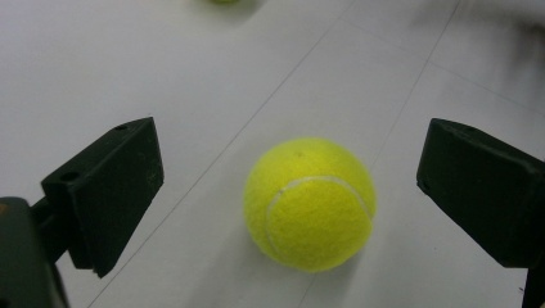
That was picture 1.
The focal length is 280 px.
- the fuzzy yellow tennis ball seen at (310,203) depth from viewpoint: 114 millimeters
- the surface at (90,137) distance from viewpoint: 187 millimeters
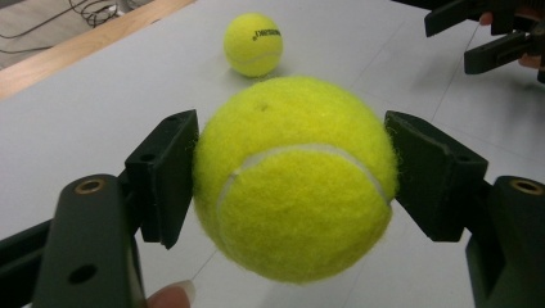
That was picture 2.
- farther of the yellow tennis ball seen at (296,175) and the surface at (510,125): the surface at (510,125)
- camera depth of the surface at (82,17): 1792 millimeters
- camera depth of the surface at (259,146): 77 millimeters
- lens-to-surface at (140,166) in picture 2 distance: 73 millimeters
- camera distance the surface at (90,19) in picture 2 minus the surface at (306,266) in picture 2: 1689 millimeters
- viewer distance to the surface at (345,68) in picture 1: 239 millimeters
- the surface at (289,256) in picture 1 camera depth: 120 millimeters
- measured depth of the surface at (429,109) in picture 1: 226 millimeters
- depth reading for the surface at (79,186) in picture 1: 60 millimeters
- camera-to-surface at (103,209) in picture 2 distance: 64 millimeters
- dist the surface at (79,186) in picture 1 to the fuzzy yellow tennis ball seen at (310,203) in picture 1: 80 millimeters
